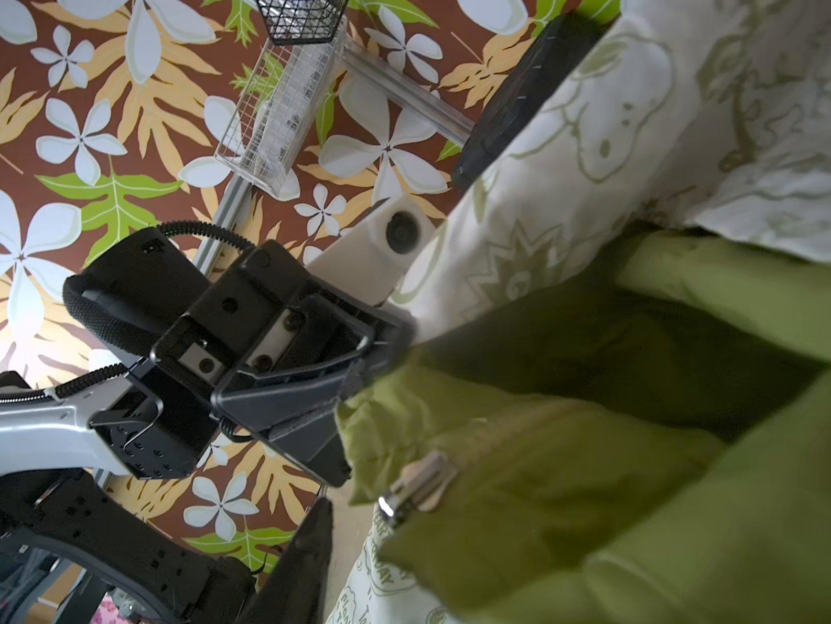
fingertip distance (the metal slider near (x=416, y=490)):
2.1 centimetres
